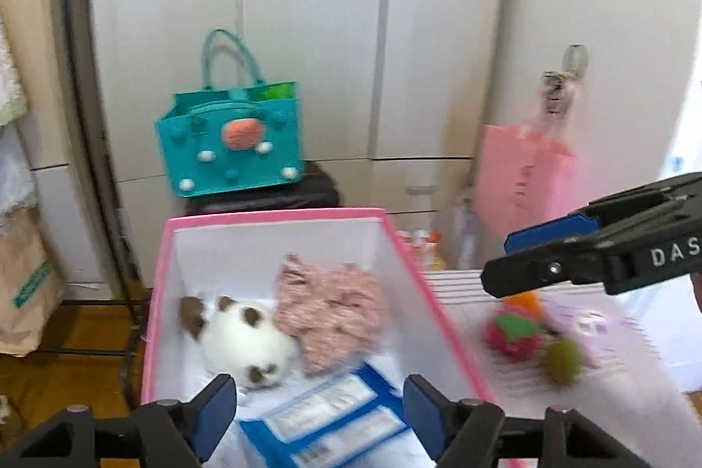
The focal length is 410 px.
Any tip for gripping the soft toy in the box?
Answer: Grip gently around its body
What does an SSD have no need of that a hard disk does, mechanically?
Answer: Moving parts such as spinning platters
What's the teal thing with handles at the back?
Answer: It's a teal tote-style bag decorated with pom-poms.
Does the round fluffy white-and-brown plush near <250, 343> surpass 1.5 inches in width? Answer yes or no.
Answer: yes
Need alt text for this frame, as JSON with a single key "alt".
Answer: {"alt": "Robot gripper over an open pink-edged box holding a plush toy, a pink scrunched fabric item and a blue packet"}
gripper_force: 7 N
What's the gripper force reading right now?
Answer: The gripper force reads 7 N.
